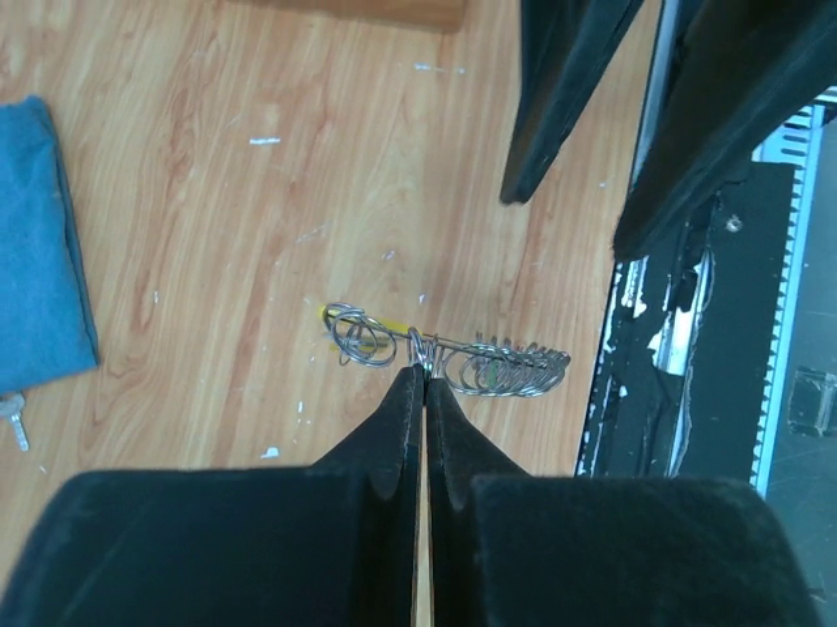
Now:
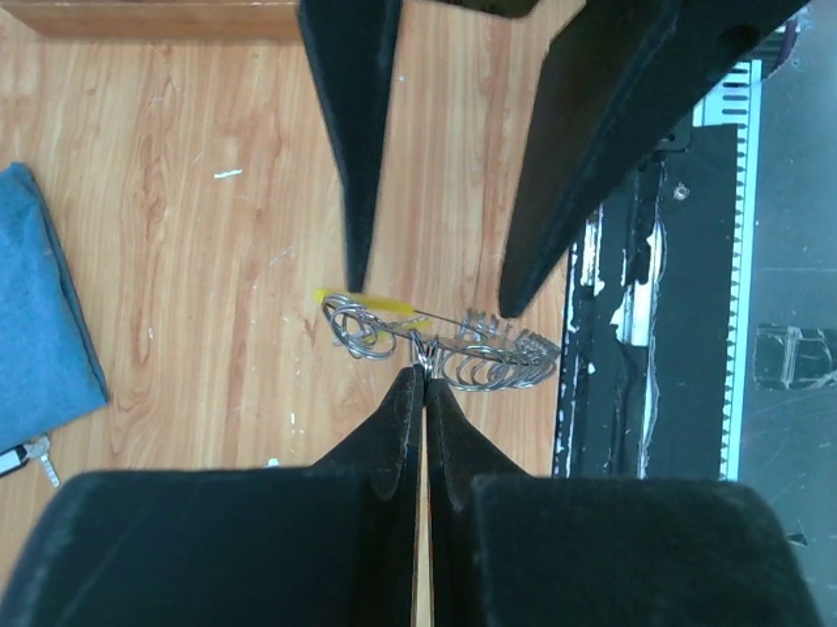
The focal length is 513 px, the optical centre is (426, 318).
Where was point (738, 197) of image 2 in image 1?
[789, 237]
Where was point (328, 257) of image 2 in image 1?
[361, 242]
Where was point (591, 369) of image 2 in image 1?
[623, 392]
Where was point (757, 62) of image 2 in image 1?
[820, 107]
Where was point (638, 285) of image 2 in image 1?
[680, 312]
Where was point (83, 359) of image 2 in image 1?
[77, 315]
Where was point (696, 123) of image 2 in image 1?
[755, 158]
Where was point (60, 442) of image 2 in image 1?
[36, 402]
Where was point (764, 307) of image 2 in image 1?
[804, 350]
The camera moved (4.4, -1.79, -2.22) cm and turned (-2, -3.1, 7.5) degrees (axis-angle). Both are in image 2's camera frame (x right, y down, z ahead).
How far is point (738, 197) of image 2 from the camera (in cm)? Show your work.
Same point in image 1: (789, 237)
Lens distortion: small
Corrected for the turn = (789, 237) rotated by (2, 3.1, -7.5) degrees = (820, 164)
Parallax in x = 820 − 738 = 82 px
Pixels from centre = 820 − 426 = 394 px
Depth = (focal length × move right − pixels from centre × move ahead) ÷ parallax = (513 × 4.4 − 394 × (-2.22)) ÷ 82 = (2257.2 − (-874.68)) ÷ 82 = 3131.88 ÷ 82 = 38.2 cm
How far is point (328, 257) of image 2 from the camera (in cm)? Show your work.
Same point in image 1: (361, 242)
Lens distortion: small
Corrected for the turn = (361, 242) rotated by (2, 3.1, -7.5) degrees = (378, 231)
Parallax in x = 378 − 328 = 50 px
Pixels from centre = 378 − 426 = -48 px
Depth = (focal length × move right − pixels from centre × move ahead) ÷ parallax = (513 × 4.4 − (-48) × (-2.22)) ÷ 50 = (2257.2 − 106.56) ÷ 50 = 2150.64 ÷ 50 = 43.0 cm
